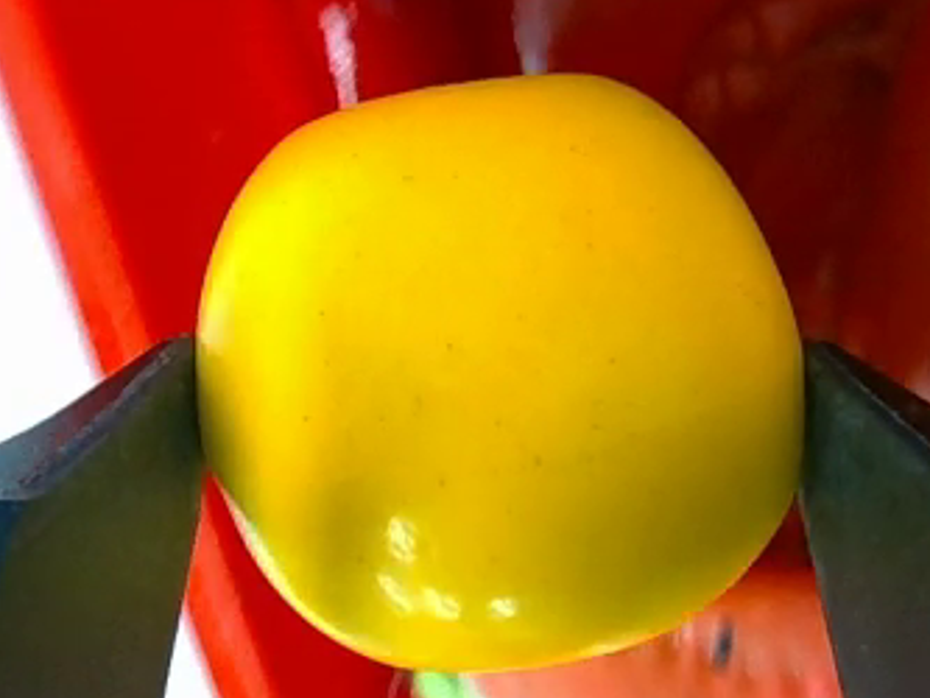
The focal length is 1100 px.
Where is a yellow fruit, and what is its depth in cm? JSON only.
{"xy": [498, 347], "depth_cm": 11.7}
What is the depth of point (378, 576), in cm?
11.8
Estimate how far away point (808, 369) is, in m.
0.14
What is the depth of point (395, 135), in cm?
12.8
